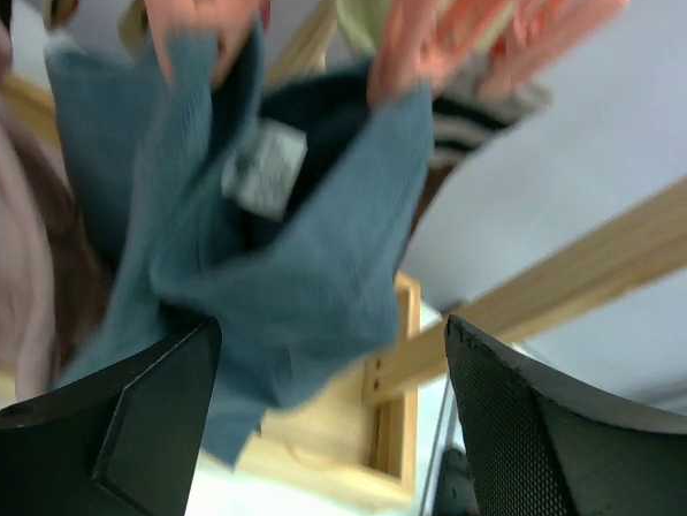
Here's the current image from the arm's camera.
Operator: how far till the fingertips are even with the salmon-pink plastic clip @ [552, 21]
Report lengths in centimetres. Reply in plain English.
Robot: Counting only the direction the gripper points, the salmon-pink plastic clip @ [552, 21] is ahead of the jaw tips by 7.9cm.
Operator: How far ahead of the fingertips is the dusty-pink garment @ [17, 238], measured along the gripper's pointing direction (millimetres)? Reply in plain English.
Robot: In the gripper's forward direction, the gap from the tips to the dusty-pink garment @ [17, 238] measures 26mm.
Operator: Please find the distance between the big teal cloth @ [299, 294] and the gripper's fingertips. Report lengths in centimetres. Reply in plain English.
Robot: Straight-line range from the fingertips to the big teal cloth @ [299, 294]: 3.3cm.
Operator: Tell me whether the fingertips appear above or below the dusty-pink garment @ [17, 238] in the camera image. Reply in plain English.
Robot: In the camera image, the fingertips are below the dusty-pink garment @ [17, 238].
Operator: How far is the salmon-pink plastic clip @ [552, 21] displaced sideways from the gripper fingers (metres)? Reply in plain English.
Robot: The lateral offset of the salmon-pink plastic clip @ [552, 21] from the gripper fingertips is 0.075m to the right.
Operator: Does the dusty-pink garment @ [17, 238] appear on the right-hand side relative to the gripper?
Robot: no
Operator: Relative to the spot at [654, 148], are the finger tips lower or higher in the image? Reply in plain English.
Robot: The finger tips are lower in the image.
